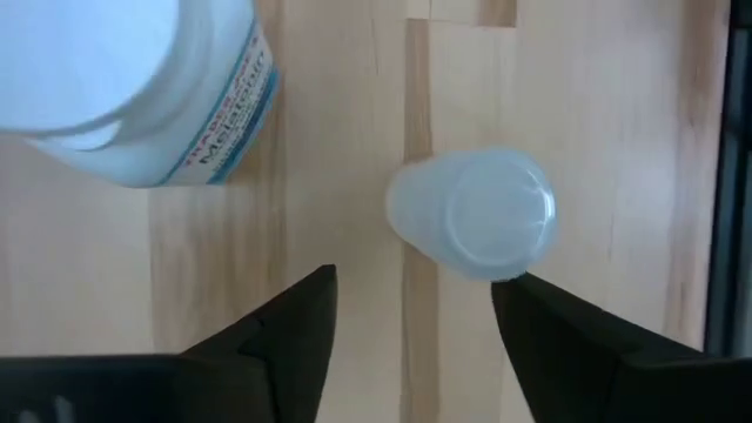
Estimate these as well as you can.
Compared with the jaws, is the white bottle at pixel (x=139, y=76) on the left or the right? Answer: left
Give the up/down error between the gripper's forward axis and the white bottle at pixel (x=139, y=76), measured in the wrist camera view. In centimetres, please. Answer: 5.6 centimeters up
